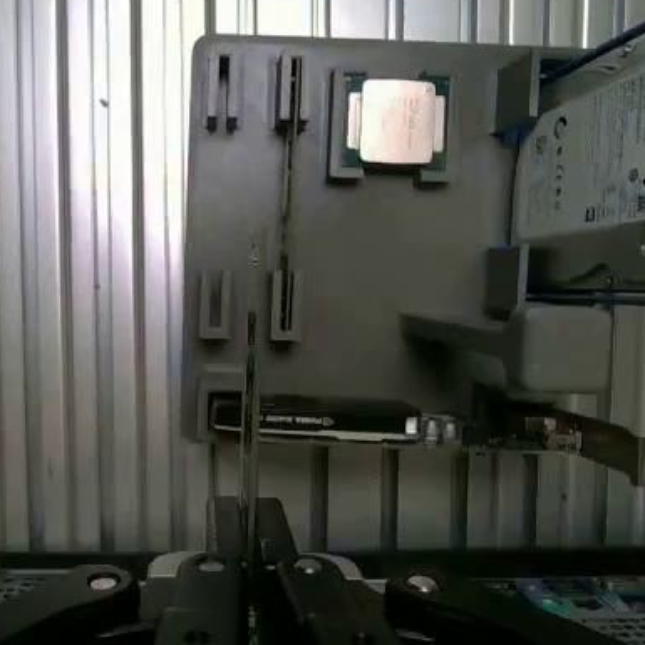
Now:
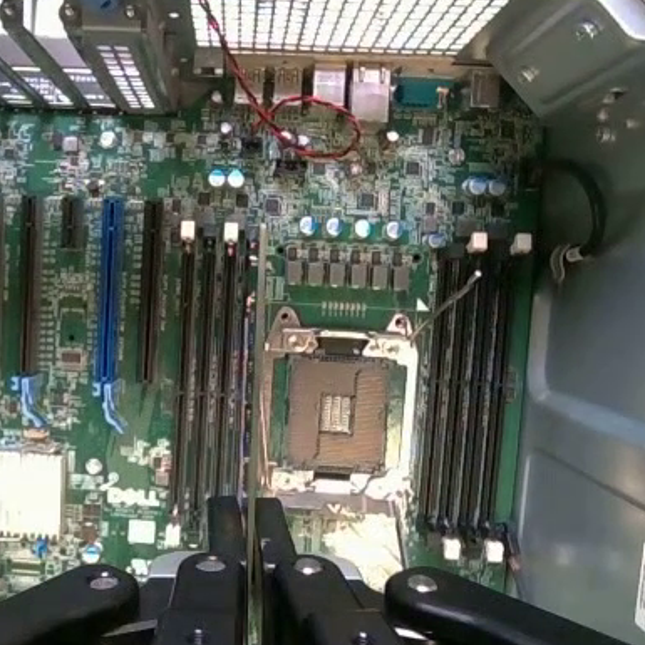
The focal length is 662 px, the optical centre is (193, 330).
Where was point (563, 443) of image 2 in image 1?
out of view
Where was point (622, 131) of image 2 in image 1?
out of view
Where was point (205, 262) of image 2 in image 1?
out of view
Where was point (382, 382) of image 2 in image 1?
out of view
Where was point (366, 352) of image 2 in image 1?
out of view
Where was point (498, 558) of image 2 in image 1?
out of view
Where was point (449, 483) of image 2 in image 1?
out of view
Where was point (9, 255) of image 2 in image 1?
out of view
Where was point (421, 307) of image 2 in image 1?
out of view
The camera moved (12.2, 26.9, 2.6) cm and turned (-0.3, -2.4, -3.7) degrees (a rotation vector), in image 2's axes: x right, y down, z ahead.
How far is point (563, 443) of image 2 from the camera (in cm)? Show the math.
In image 1: out of view, so can't triangulate
Estimated depth ≈ 28.6 cm
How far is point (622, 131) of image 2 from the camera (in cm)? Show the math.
In image 1: out of view, so can't triangulate
Estimated depth ≈ 25.0 cm
